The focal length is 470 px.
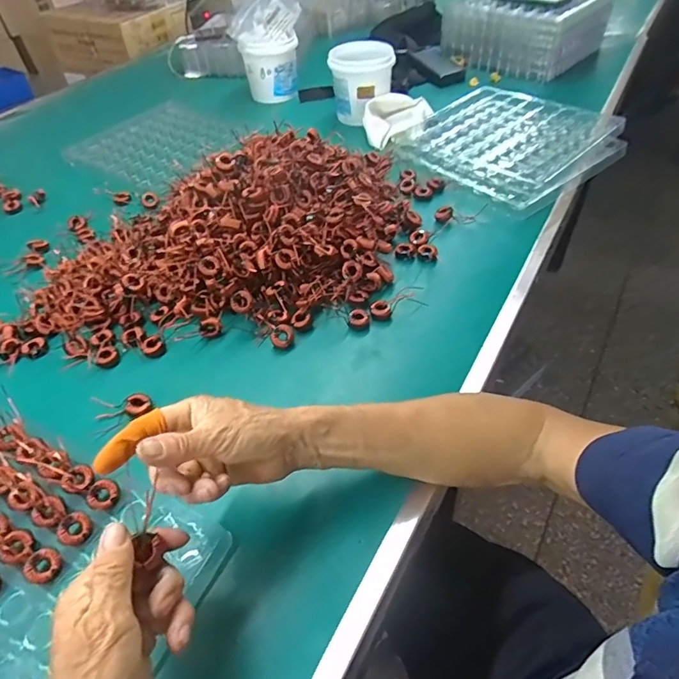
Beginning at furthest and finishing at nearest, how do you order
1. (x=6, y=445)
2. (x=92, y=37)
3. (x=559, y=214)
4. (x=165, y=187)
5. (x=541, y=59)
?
(x=92, y=37) > (x=541, y=59) > (x=165, y=187) > (x=559, y=214) > (x=6, y=445)

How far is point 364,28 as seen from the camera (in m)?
1.311

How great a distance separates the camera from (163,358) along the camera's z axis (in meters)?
0.558

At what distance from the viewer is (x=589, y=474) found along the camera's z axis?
12.86 inches

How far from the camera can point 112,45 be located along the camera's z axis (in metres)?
1.421

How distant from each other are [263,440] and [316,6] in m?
1.326

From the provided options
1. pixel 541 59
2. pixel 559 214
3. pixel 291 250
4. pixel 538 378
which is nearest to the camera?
pixel 291 250

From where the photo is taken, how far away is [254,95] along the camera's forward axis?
1.040 meters

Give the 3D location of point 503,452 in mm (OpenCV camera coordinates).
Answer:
(137, 95, 393)

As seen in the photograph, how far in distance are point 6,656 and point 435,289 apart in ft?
1.787

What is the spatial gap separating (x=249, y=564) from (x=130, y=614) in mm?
150

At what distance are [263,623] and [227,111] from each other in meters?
0.966

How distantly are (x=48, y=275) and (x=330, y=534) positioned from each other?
49.8 cm

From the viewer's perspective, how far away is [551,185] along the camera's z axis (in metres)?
0.688

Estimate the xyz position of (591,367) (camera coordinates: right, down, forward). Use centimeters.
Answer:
(71.7, 7.9, 134.2)

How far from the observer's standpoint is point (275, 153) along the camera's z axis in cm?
66.5

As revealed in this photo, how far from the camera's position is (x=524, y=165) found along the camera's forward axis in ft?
2.419

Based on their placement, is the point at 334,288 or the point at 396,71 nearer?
the point at 334,288

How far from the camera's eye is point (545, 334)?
139.0cm

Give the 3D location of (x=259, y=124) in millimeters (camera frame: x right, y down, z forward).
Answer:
(-159, -429, 938)

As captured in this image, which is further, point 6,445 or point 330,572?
point 6,445

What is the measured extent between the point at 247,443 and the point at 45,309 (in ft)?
1.314

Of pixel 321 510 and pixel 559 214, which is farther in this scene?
pixel 559 214
